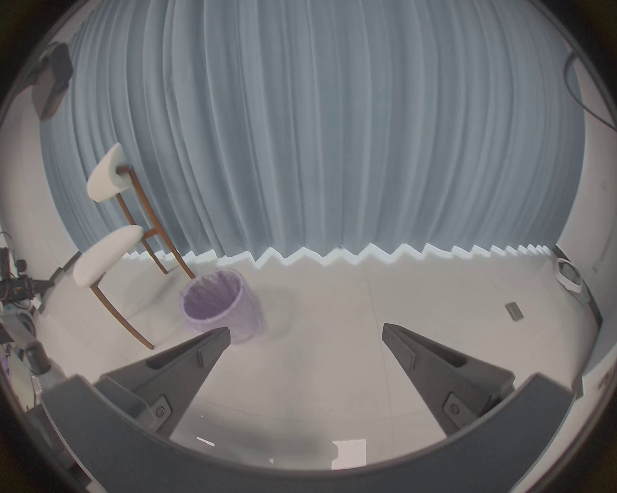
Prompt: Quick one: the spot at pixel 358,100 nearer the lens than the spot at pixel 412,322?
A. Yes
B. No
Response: A

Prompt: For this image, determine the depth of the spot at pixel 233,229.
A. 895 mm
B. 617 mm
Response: A

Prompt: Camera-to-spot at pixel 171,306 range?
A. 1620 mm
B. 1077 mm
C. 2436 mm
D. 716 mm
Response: D

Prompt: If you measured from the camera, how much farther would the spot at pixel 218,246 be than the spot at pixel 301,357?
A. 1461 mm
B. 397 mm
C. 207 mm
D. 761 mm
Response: B

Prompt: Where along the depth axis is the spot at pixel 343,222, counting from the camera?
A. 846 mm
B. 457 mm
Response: A

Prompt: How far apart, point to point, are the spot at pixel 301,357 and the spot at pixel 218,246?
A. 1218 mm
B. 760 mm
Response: B

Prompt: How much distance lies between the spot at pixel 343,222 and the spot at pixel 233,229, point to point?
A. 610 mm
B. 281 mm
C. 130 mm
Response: A

